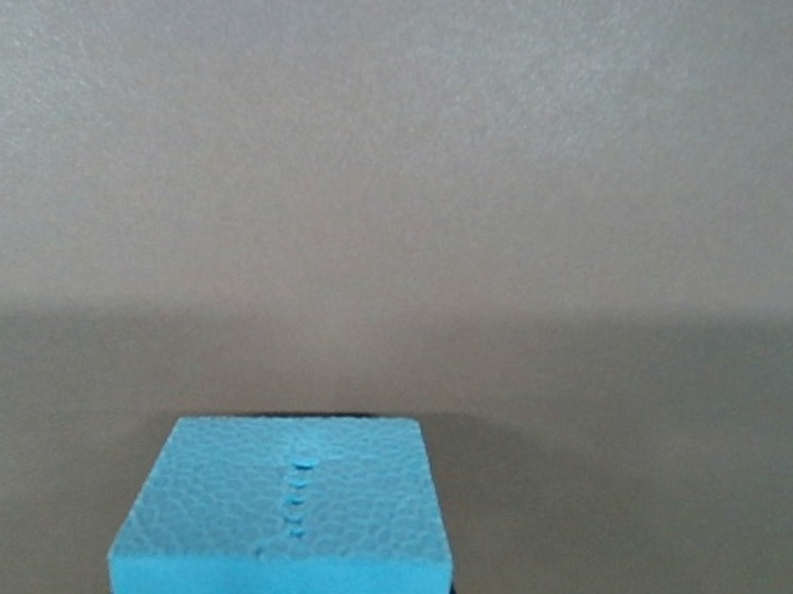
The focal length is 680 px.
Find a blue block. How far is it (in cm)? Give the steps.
Pixel: (281, 554)
Endpoints: (113, 586), (450, 586)
Span in the image = 450 - 113 = 337 px
Actual span ~ 5.6 cm
Depth = focal length * actual span / span in the image = 680 * 5.6 / 337 = 11.3 cm
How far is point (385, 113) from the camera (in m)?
0.175
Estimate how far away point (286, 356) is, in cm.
18.8
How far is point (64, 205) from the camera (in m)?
0.178
